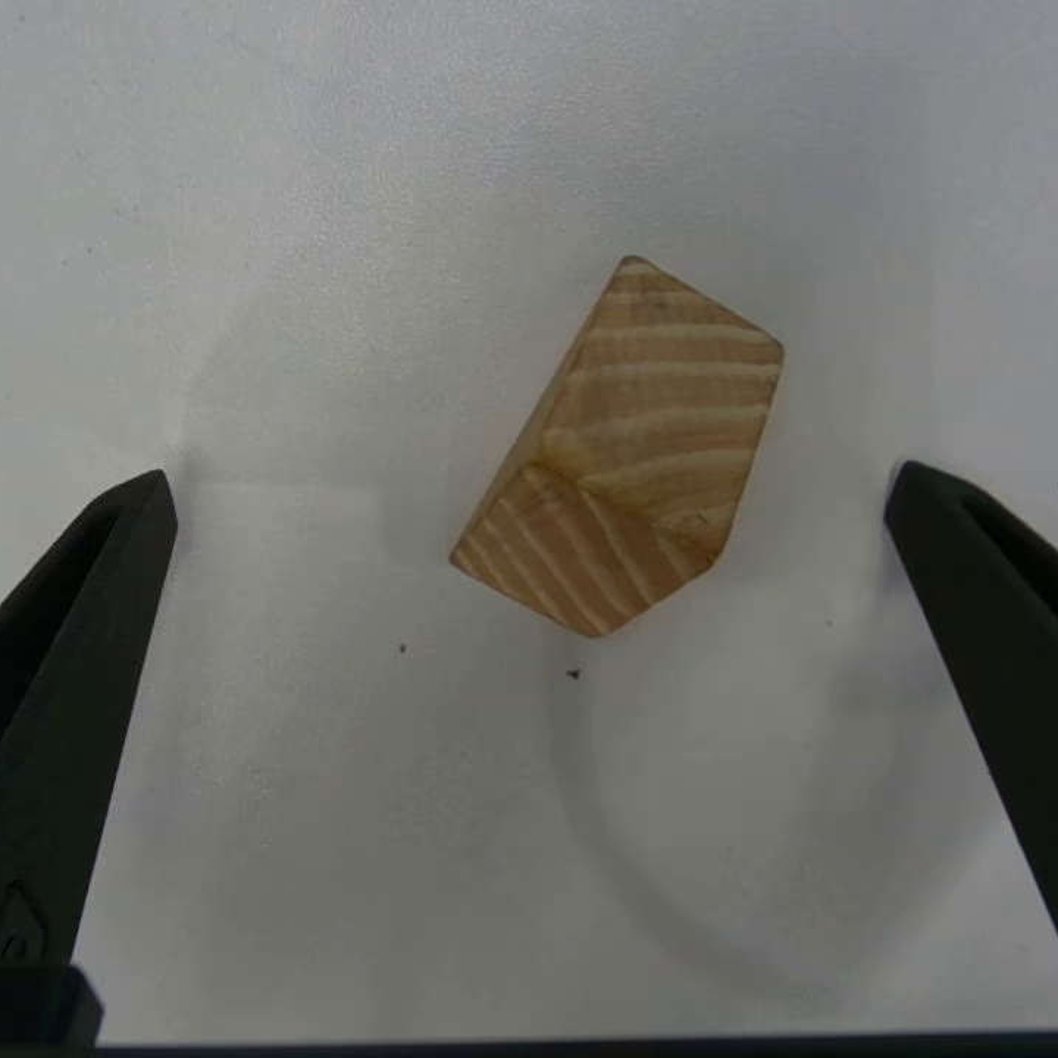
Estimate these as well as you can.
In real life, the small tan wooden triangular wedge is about 4.7 centimetres long.
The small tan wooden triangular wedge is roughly 2.6 centimetres across.
